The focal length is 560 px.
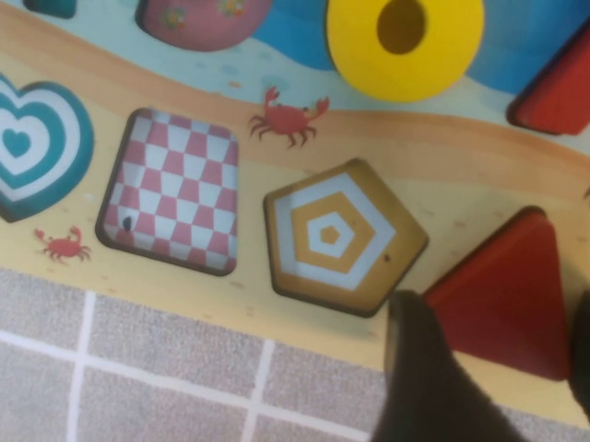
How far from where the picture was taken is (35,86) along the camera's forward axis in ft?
0.42

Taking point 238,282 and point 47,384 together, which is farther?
point 47,384

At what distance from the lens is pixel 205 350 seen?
0.15 metres

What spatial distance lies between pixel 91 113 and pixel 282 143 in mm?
45

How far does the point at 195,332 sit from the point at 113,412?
35mm

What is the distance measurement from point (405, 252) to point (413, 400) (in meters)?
0.06

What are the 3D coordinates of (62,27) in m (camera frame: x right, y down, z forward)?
(-0.049, -0.044, 0.124)

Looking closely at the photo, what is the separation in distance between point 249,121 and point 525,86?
0.186ft

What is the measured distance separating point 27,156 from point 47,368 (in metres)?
0.06

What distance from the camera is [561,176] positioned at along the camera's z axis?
0.12 meters

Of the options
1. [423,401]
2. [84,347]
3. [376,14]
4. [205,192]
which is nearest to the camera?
[423,401]

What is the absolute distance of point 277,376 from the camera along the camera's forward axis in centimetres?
14.5

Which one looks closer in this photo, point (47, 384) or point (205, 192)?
point (205, 192)

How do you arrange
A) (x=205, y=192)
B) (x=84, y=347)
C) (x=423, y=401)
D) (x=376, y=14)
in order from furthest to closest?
(x=84, y=347), (x=205, y=192), (x=376, y=14), (x=423, y=401)

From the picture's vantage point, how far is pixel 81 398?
15.6 centimetres

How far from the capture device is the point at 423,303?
10.8 cm

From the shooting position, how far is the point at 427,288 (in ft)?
0.42

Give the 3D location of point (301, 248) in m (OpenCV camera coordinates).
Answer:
(0.003, 0.005, 0.130)

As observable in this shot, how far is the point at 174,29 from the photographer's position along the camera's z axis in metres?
0.12

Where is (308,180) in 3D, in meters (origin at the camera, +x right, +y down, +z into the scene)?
(0.005, -0.010, 0.125)

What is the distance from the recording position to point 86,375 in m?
0.15

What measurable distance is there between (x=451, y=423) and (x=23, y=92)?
11.6 centimetres
